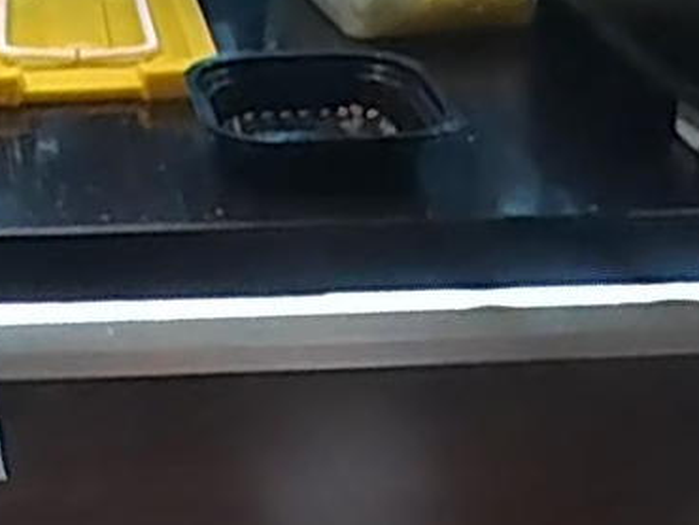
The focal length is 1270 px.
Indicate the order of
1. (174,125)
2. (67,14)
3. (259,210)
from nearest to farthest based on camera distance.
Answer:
(259,210)
(174,125)
(67,14)

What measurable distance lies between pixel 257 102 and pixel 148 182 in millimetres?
87

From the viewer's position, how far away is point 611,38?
2.663 ft

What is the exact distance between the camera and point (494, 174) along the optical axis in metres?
1.041

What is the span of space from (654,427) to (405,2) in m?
0.316

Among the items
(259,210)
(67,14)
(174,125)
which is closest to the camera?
(259,210)

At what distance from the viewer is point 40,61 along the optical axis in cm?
76.2

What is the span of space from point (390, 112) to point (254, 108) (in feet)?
0.267

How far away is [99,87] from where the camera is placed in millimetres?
742

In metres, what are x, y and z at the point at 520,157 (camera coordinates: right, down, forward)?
(0.132, -0.081, 0.995)

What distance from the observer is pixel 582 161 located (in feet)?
2.950

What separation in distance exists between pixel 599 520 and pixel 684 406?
0.353 ft

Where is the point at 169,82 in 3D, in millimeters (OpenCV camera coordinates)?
(-106, -106, 742)

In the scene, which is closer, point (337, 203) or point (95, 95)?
point (337, 203)

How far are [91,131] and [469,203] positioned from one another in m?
0.439

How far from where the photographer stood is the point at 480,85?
0.999 meters

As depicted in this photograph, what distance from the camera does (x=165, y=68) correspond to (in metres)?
0.754

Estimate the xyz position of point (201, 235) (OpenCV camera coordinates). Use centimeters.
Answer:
(-7.1, -1.3, 60.4)

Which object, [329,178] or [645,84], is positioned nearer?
[329,178]

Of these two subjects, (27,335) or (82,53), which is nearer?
(27,335)

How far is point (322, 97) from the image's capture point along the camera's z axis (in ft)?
2.359

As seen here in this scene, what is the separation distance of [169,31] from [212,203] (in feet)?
0.772

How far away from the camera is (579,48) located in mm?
877
